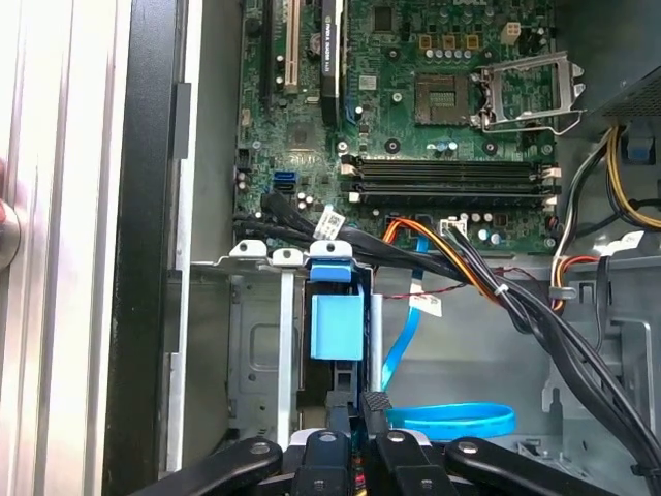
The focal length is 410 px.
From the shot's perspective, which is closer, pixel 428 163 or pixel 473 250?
pixel 473 250

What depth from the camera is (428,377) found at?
1.044 feet

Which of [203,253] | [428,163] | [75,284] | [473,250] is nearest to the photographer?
[203,253]

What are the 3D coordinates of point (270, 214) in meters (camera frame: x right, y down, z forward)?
(-0.043, -0.029, 0.306)

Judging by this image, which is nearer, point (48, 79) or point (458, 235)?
point (458, 235)

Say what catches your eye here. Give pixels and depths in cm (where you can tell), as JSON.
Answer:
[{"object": "blue flat cable", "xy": [455, 417]}, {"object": "blue block", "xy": [336, 326], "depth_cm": 16.7}]

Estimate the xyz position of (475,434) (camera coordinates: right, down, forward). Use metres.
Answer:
(0.061, 0.076, 0.169)

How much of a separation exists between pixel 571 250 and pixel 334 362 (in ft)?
0.776

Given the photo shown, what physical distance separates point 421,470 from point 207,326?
0.198 meters

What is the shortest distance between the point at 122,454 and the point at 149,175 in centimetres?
10.4

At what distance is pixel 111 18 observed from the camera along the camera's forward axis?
13.91 inches

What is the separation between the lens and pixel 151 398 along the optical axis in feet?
0.491

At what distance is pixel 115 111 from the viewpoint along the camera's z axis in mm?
345

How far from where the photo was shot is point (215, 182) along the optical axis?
26.4cm

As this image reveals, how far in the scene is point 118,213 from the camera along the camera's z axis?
0.511 ft

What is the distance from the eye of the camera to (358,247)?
244 mm

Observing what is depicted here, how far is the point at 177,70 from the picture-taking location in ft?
0.535

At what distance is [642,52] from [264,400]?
0.335 metres
